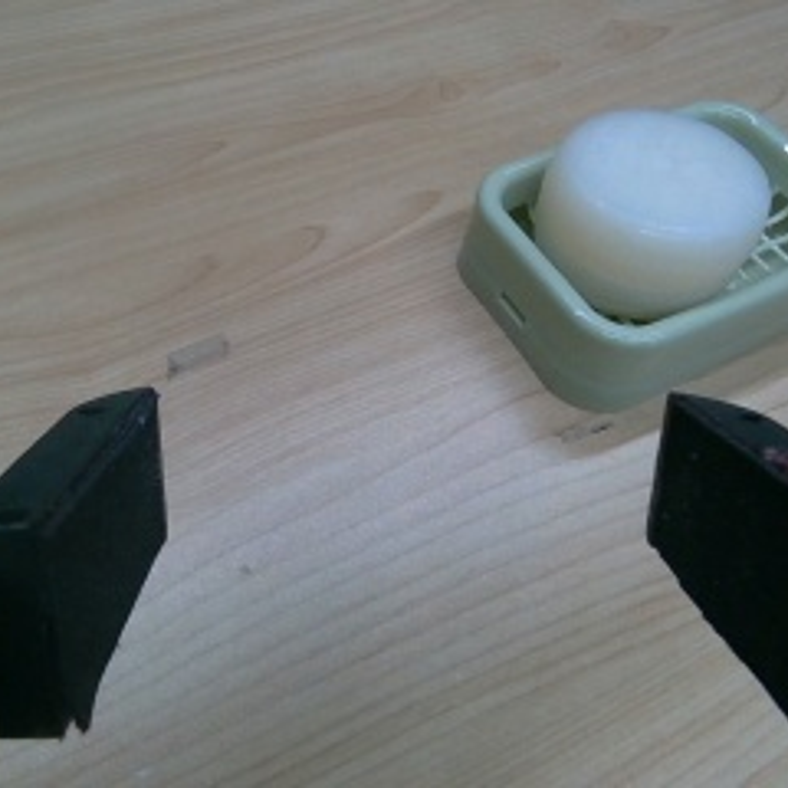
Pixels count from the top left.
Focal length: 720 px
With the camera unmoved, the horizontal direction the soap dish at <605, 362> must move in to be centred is left.
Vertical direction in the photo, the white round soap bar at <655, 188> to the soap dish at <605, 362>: down.
